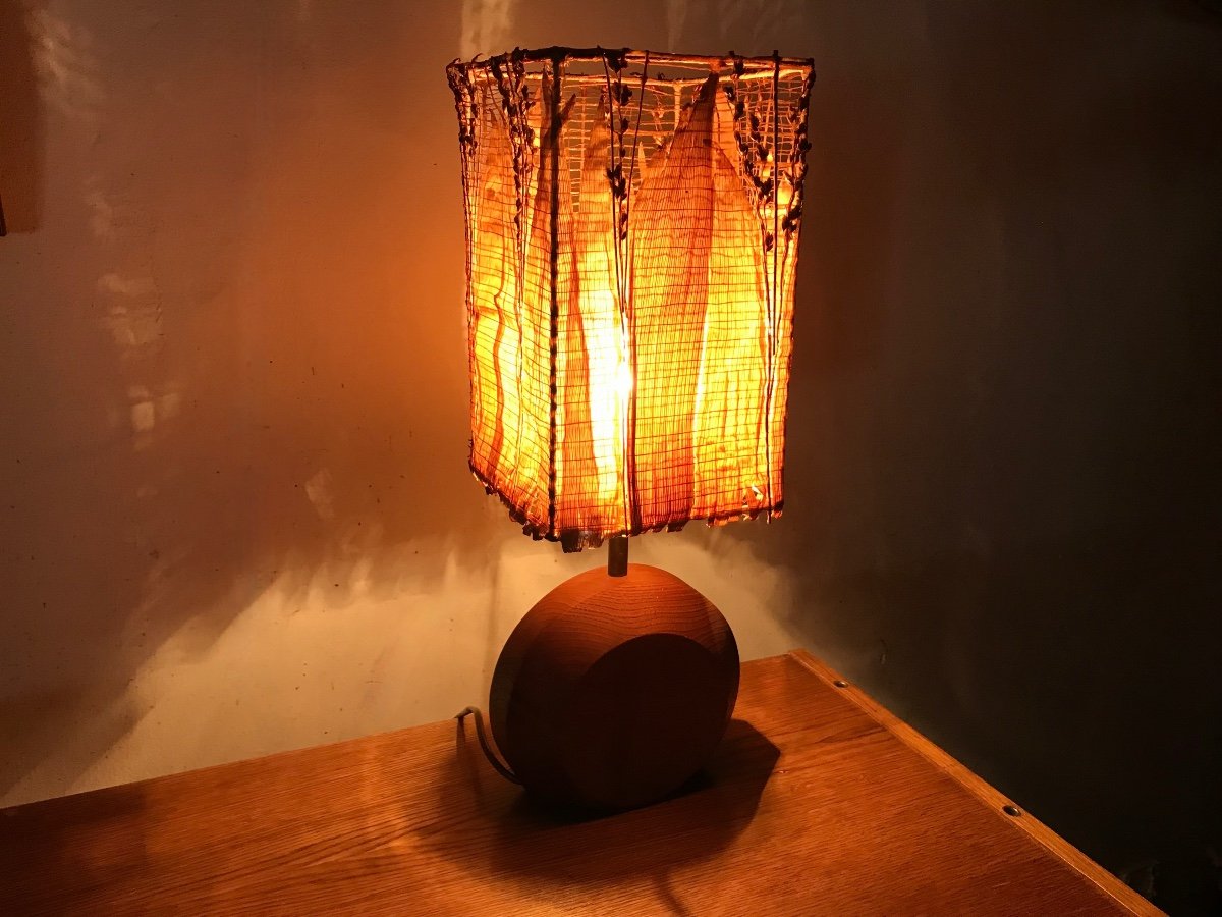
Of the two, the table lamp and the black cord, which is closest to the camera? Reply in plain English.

The table lamp, I think.

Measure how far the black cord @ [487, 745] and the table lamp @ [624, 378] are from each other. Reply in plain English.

That's roughly 11.0 inches.

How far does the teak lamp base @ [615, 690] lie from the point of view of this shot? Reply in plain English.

Looks like 36.0 inches.

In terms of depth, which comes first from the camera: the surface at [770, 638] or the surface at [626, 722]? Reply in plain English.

It's the surface at [626, 722].

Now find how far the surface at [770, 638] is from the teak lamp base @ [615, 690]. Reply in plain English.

Roughly 13.0 inches.

